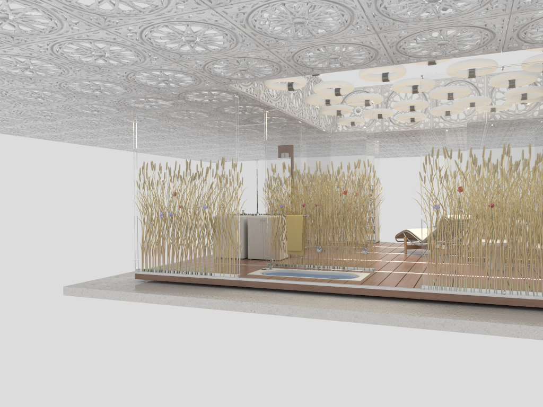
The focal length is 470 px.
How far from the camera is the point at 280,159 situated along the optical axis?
7.75 metres

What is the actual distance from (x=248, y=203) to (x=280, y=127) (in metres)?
2.13

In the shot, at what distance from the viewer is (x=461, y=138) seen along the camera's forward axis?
18.1 feet

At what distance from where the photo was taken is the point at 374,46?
5.22 metres

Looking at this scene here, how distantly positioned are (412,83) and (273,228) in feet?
10.9

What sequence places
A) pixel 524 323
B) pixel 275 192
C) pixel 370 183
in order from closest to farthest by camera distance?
pixel 524 323, pixel 370 183, pixel 275 192

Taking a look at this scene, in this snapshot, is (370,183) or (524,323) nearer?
(524,323)

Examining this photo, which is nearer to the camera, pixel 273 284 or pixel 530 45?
pixel 530 45

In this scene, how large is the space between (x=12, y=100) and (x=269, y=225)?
4.72 meters

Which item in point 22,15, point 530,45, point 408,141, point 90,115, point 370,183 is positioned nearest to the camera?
point 22,15

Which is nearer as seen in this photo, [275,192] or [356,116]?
[356,116]

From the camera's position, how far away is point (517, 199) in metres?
5.29

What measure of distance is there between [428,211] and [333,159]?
2117 mm

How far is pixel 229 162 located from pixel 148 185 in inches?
56.8

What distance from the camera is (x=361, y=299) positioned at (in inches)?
235

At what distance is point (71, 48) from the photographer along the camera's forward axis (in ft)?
17.0

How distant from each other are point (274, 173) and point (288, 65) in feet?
7.43

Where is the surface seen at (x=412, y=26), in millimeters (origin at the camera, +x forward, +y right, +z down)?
(4599, 1377, -1735)

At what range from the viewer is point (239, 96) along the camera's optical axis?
7608 mm

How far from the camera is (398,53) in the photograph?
5.45 metres

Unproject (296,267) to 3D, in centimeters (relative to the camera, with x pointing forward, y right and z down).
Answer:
(768, 40, 104)

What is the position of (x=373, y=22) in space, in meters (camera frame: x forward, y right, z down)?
(4.49, 0.97, -1.73)

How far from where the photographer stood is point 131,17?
4.31 m
